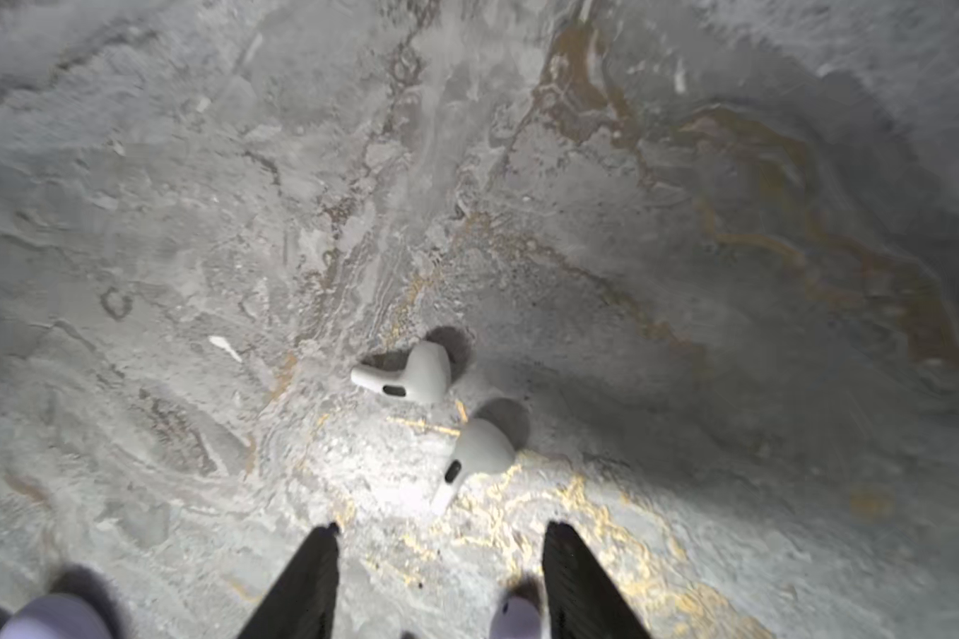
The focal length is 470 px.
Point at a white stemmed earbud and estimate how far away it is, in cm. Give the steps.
Position in the image: (420, 385)
Edges: (374, 392), (449, 363)
Span in the image = sqrt((449 - 374)**2 + (392 - 363)**2) = 80 px
True span ~ 2.3 cm
Depth = focal length * true span / span in the image = 470 * 2.3 / 80 = 13.5 cm
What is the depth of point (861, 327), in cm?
11.3
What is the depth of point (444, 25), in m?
0.138
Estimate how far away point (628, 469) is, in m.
0.130
